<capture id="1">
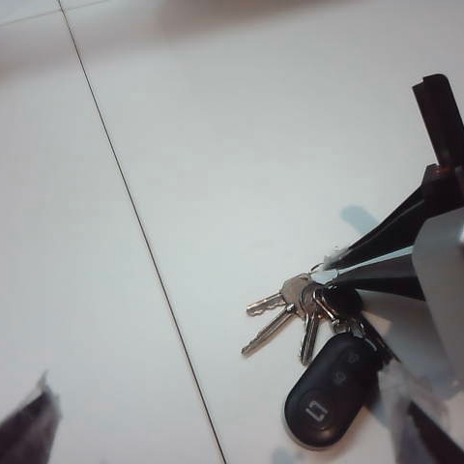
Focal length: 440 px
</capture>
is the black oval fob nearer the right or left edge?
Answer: Right.
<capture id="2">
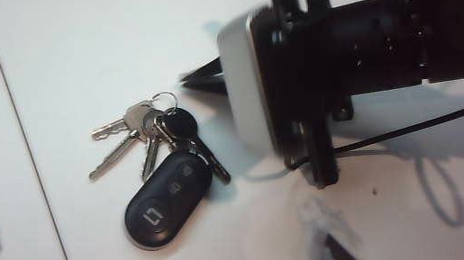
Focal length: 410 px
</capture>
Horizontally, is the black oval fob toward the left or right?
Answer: Left.
